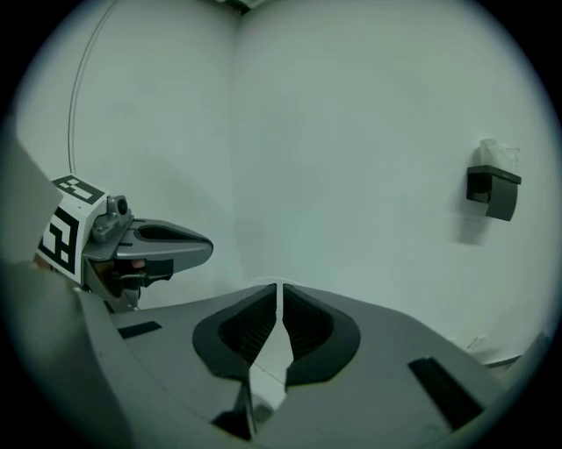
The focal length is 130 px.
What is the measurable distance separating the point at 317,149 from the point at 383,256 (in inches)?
18.03

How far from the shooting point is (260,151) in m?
0.584

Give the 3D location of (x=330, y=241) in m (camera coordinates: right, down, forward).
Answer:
(0.195, 0.082, 0.502)

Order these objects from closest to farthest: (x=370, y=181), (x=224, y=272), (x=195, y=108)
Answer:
(x=370, y=181)
(x=195, y=108)
(x=224, y=272)

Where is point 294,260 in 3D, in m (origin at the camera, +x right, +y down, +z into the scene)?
(0.064, 0.191, 0.616)

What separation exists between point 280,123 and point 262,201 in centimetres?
36.6

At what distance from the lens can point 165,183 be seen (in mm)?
426

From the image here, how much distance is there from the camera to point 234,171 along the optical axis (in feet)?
2.270

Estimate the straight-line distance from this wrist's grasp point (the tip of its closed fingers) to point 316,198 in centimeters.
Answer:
43.7

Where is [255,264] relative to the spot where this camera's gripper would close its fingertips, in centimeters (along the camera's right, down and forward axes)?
(-14.2, 20.7, 65.5)

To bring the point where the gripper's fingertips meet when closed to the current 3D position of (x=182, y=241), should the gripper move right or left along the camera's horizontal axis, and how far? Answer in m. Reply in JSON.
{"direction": "left", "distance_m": 0.100}

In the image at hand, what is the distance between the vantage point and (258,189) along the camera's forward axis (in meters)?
0.634

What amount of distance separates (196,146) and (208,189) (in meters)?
0.212

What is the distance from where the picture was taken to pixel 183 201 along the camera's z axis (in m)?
0.502

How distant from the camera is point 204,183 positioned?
0.571m

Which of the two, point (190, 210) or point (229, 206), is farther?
point (229, 206)

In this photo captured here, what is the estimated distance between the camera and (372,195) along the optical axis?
0.385 metres

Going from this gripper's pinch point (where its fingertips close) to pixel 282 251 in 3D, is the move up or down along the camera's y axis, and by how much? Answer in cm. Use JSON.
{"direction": "down", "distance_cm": 9.6}

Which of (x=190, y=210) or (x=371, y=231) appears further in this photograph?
(x=190, y=210)

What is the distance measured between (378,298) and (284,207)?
0.562 metres

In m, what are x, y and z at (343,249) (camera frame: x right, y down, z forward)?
(0.241, 0.111, 0.479)

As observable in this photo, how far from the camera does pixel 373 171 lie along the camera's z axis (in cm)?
36.6

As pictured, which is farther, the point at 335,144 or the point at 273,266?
the point at 273,266

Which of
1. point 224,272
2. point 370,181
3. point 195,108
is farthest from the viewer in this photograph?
point 224,272

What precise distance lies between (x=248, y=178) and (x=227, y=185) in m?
0.127

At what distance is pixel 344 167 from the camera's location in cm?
41.5

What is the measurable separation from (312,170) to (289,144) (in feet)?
0.498
